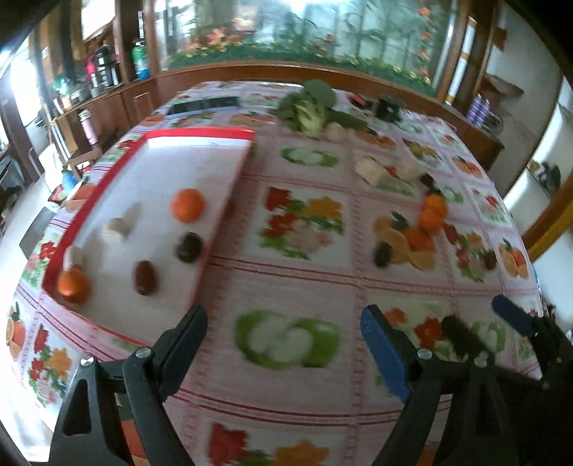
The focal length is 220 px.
proximity winner the dark fruit located at x=382, y=253 vs the fruit-print tablecloth located at x=301, y=394	the fruit-print tablecloth
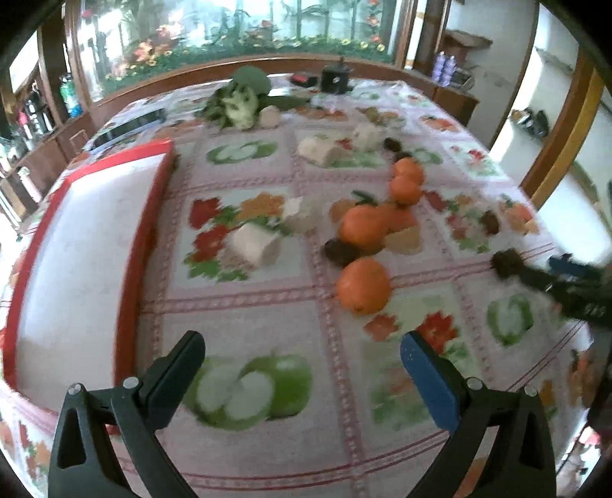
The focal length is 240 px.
proximity winner point x=373, y=117 vs point x=425, y=449	point x=425, y=449
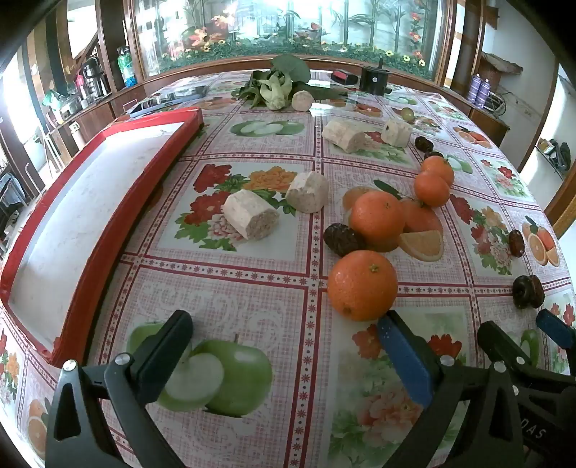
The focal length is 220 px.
proximity winner point x=271, y=340 vs point x=373, y=249	point x=271, y=340
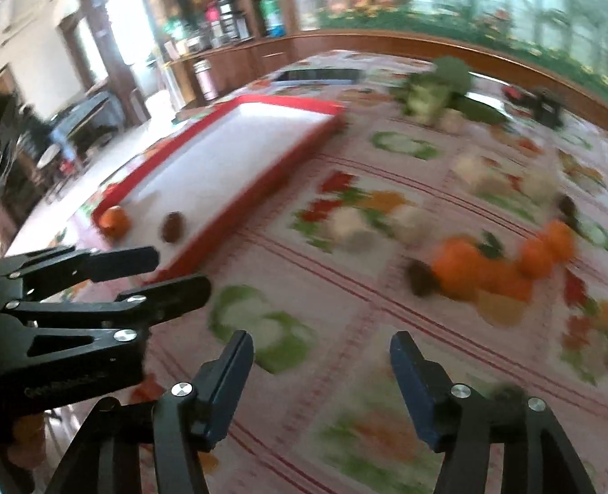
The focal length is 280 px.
proximity winner point x=380, y=372 vs point x=219, y=348	point x=380, y=372
